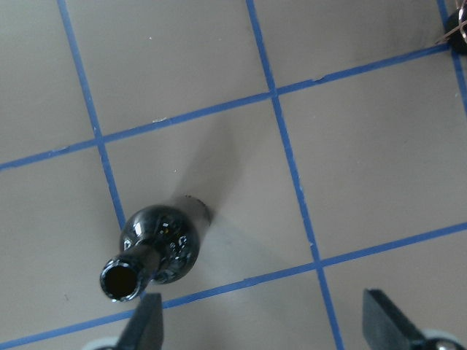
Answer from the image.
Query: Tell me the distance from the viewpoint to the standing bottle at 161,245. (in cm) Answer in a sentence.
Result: It's 27.1 cm away.
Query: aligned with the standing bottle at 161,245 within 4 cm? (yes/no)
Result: no
